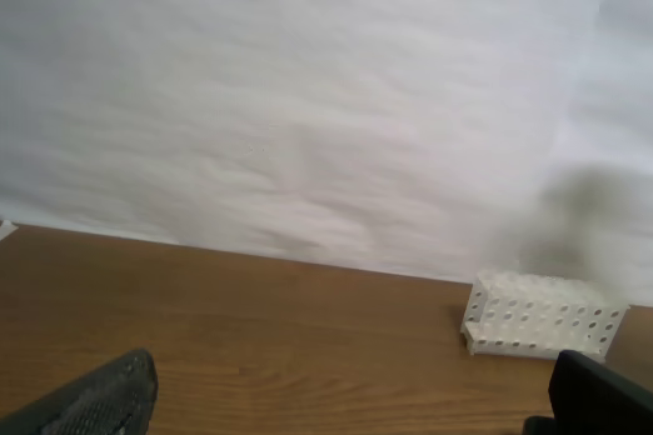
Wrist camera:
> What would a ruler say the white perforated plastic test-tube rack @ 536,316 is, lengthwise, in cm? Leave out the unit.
18.7
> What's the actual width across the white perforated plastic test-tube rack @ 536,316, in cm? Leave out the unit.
10.2
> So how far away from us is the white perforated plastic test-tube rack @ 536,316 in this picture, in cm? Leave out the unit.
49.5
